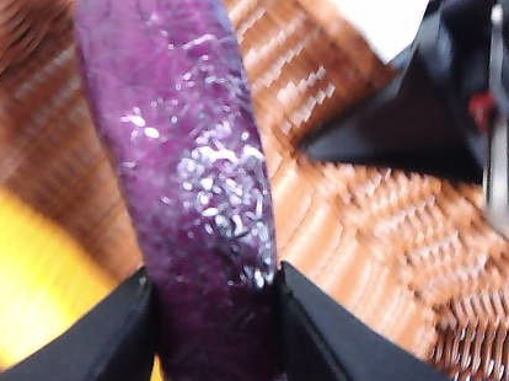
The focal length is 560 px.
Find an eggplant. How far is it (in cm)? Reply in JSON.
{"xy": [185, 181], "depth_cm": 10.6}
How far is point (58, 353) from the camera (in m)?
0.09
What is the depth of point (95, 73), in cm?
10.6
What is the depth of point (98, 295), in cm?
22.9
